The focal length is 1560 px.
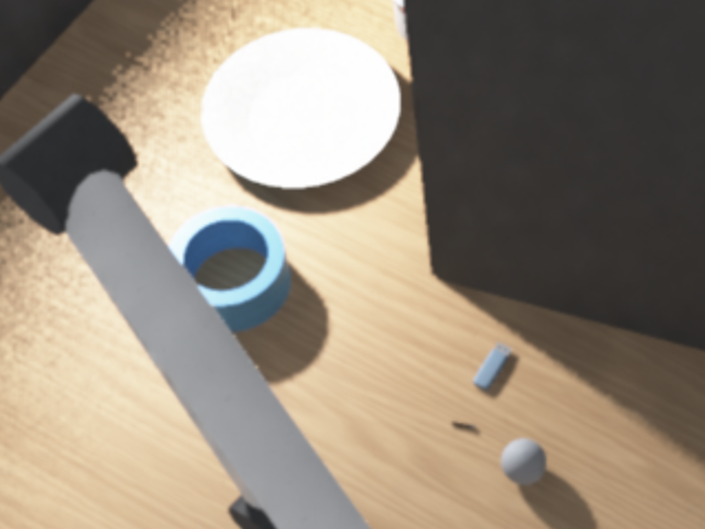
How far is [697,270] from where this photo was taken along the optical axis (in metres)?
1.25

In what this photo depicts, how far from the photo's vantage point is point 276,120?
1528 mm

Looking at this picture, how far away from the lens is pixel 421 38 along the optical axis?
1.13 m

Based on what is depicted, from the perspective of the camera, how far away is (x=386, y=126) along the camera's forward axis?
149.0 cm

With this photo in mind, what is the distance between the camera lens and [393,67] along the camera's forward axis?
1.55 metres

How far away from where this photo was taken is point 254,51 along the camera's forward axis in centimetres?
155.4

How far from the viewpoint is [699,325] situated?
132.1 cm

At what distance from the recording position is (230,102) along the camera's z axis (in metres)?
1.53
